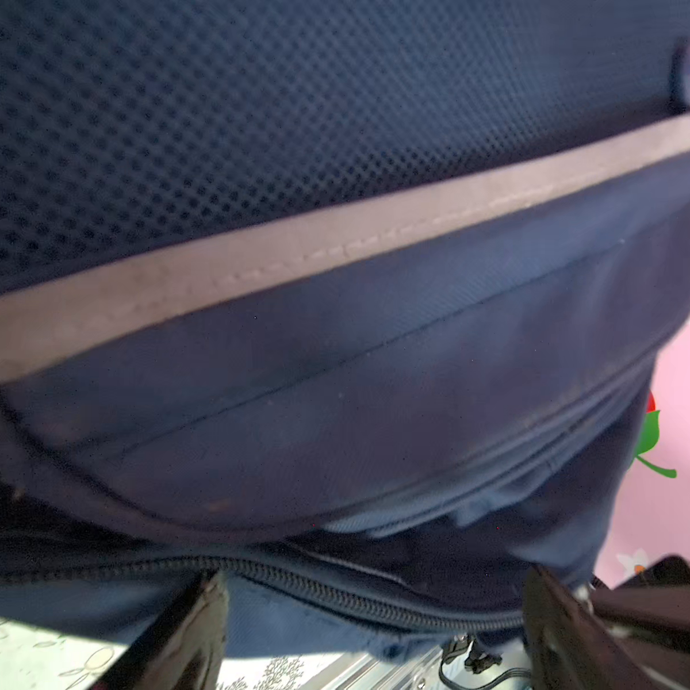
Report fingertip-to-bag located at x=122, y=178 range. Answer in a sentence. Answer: The distance separating the bag located at x=122, y=178 from the fingertips is 9.1 cm.
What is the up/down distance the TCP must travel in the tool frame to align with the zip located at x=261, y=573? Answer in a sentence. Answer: On the wrist cam picture, the zip located at x=261, y=573 is away from where the fingers aim, vertically, by 0.4 cm up.
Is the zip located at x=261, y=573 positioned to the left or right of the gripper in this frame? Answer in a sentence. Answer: To grasp the zip located at x=261, y=573, the jaws have to slide left.
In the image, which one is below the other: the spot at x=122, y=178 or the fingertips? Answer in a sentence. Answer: The fingertips appear below the spot at x=122, y=178 in the image.
